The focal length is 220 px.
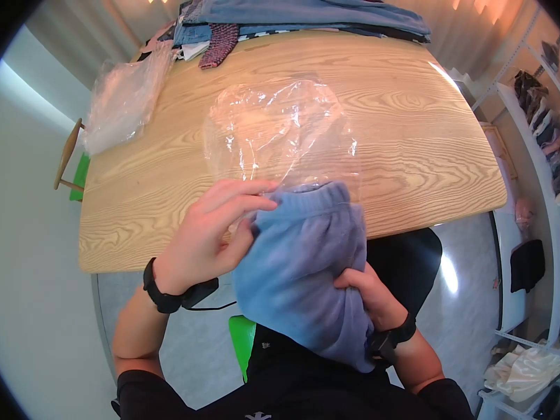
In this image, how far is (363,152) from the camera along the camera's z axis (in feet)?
1.199

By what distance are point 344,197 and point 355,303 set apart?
0.141 metres

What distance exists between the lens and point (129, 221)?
41.1cm

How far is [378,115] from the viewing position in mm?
381

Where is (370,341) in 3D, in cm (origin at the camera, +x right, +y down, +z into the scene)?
(14.1, 20.7, 27.1)

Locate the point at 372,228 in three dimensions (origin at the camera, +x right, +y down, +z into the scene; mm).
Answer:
(152, 30, 333)

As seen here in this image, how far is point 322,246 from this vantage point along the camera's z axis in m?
0.244

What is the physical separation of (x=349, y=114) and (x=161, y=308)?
0.453 m

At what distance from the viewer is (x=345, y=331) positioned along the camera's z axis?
0.812ft

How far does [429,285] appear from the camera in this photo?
0.386 m

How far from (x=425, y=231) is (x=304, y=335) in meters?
0.339

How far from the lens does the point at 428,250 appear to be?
0.387 m

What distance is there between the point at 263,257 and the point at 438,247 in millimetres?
398

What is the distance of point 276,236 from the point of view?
259 mm

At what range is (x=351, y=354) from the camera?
246mm

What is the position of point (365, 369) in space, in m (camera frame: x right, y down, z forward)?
(0.131, 0.249, 0.248)

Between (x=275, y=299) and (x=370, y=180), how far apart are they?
0.836 feet

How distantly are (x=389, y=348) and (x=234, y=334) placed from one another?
0.517 m
